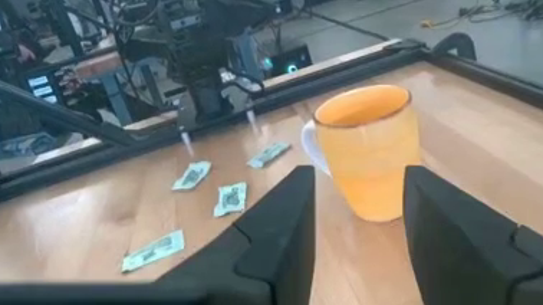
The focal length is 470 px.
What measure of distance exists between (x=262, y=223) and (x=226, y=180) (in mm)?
514

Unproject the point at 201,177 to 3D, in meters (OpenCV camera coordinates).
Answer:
(-0.087, 0.031, 0.614)

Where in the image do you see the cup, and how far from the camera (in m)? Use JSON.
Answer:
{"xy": [368, 150], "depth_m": 0.369}

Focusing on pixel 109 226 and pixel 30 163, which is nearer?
pixel 109 226

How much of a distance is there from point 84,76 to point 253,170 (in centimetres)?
169.1

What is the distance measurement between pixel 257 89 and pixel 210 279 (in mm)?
758

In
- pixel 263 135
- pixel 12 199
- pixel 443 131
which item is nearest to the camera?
pixel 443 131

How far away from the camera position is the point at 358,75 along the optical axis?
2.595ft

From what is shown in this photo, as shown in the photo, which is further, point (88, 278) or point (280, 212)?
point (88, 278)

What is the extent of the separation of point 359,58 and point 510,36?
119.41 inches

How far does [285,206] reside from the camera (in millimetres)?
81

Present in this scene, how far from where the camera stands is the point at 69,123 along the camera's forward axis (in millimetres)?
755

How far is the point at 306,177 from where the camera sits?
0.317ft

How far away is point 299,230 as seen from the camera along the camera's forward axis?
0.244 ft

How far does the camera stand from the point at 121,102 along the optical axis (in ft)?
6.993

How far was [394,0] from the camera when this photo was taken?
4.437m

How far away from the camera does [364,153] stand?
372 mm

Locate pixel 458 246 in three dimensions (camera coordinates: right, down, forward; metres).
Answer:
(0.029, 0.015, 0.071)
